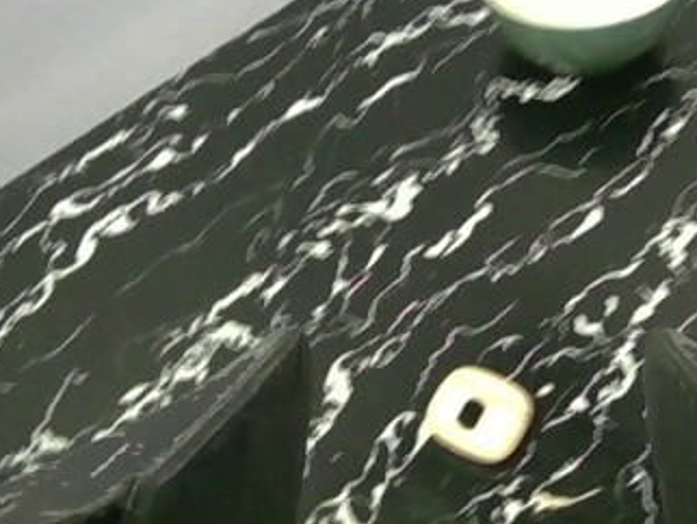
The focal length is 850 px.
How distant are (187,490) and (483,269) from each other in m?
0.45

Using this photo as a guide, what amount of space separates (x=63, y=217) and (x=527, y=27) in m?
0.35

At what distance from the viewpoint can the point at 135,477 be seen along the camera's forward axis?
8.9 cm

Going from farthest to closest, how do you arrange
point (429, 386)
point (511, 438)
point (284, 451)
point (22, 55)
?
point (22, 55), point (429, 386), point (511, 438), point (284, 451)

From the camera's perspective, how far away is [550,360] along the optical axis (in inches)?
19.15

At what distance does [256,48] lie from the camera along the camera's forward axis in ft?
2.32

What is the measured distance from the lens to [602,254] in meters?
0.52

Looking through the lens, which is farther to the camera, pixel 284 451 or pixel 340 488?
pixel 340 488

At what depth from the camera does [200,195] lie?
2.049 ft

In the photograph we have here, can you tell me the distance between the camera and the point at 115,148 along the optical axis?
67.3 centimetres

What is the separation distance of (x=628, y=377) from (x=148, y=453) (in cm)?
41.7

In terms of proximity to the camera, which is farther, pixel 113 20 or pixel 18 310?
pixel 113 20

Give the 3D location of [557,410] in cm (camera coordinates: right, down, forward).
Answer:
(11.7, 8.3, 46.8)

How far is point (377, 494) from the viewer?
0.47 m

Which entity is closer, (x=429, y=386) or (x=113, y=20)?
(x=429, y=386)

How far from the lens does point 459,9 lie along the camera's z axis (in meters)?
0.68

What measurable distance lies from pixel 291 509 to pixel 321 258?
16.92 inches

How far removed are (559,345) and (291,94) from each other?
302 mm

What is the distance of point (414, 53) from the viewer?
0.66m

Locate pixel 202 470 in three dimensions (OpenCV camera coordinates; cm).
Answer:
(-1.6, 2.3, 9.7)

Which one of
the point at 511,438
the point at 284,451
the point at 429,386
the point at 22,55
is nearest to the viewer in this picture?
the point at 284,451

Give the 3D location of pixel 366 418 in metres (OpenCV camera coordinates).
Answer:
(0.012, 0.090, 0.494)

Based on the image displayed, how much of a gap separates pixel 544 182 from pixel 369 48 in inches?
7.90
